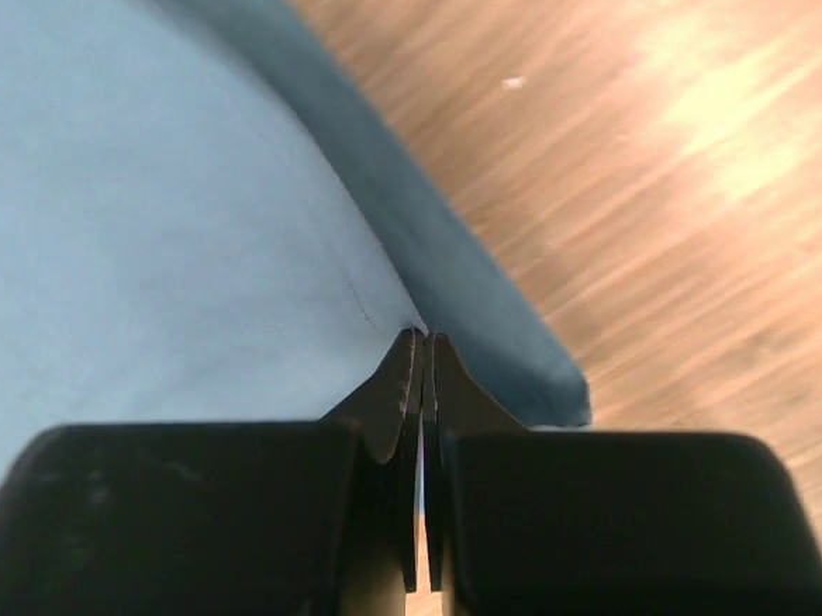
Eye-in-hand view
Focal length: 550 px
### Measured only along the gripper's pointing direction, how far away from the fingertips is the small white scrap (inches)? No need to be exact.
3 in.

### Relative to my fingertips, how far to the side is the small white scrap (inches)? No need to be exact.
Right by 1 in.

